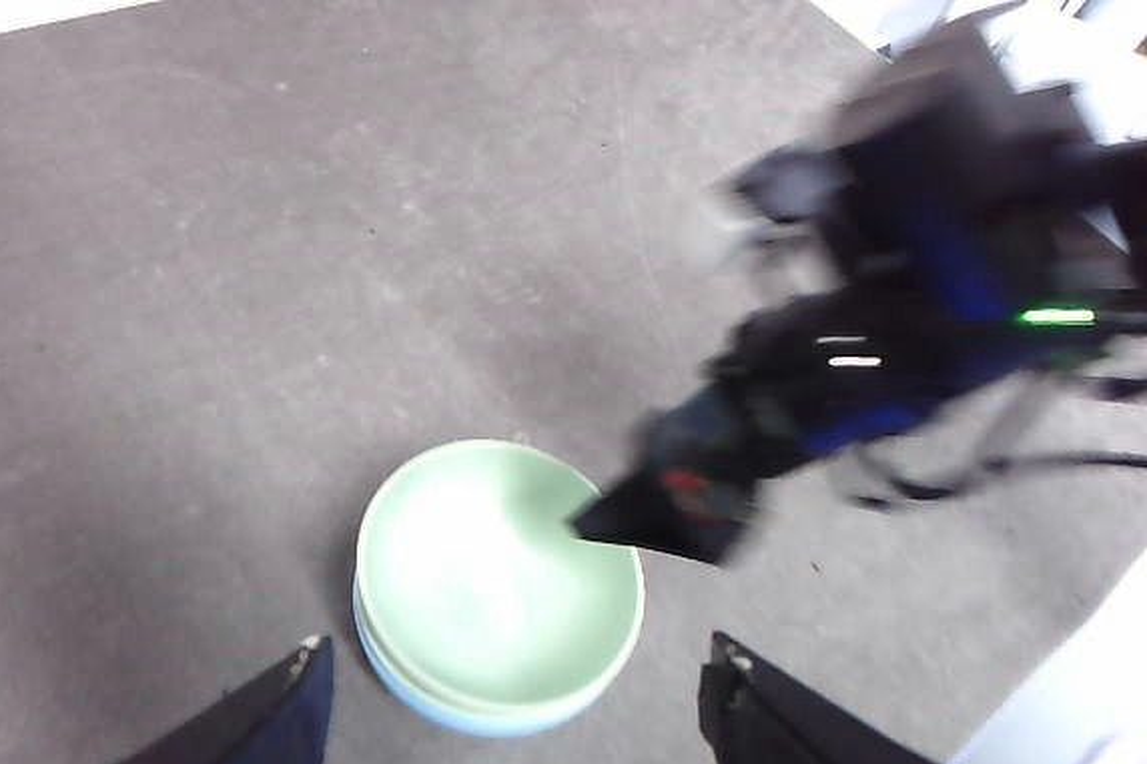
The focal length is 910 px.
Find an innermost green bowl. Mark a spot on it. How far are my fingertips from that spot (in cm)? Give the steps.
Where the fingertips would meet: at (527, 701), depth ≈ 12.3 cm
Innermost green bowl: at (502, 610), depth ≈ 48.8 cm
Forward = object depth − fingertip depth = 48.8 − 12.3 = 36.5 cm
Right of the fingertips ≈ -1.1 cm
Down from the fingertips ≈ 3.9 cm
Distance = √(forward² + right² + down²) = √(36.5² + (-1.1)² + 3.9²) = 36.7 cm
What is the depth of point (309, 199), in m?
0.656
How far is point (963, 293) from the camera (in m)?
0.291
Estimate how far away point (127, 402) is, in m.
0.528
